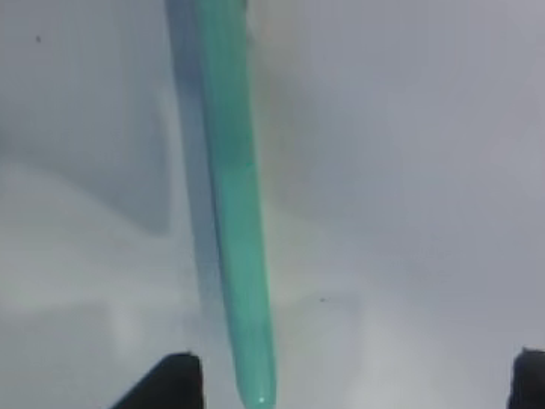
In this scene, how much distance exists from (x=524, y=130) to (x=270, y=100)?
5.4 centimetres

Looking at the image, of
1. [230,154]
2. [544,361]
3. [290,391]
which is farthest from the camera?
[290,391]

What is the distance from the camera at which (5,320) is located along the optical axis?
6.37 inches

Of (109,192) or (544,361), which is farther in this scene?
(109,192)

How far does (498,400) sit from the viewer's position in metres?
0.168

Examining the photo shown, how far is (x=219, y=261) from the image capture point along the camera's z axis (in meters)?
0.158

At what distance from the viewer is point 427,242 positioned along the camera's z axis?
0.158m

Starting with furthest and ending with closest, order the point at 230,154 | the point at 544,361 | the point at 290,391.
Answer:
the point at 290,391, the point at 230,154, the point at 544,361

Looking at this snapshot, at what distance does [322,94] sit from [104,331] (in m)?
0.068

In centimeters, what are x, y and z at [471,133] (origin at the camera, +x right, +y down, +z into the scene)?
(4.2, -1.5, 15.3)

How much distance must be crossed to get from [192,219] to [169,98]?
0.025 metres

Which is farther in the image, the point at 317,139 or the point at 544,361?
the point at 317,139

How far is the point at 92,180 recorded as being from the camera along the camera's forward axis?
154mm

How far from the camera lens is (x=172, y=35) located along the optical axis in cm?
14.7

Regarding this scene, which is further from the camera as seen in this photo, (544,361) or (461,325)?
(461,325)

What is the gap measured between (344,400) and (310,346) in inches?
0.62

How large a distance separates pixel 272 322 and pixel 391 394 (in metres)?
0.033

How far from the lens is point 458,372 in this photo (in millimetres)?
166

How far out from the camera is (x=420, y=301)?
6.36 inches

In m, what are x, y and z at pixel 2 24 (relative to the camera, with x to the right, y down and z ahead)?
(-0.051, -0.034, 0.147)

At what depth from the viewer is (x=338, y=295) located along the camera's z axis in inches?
6.33

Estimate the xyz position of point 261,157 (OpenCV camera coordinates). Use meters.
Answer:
(-0.002, -0.010, 0.153)
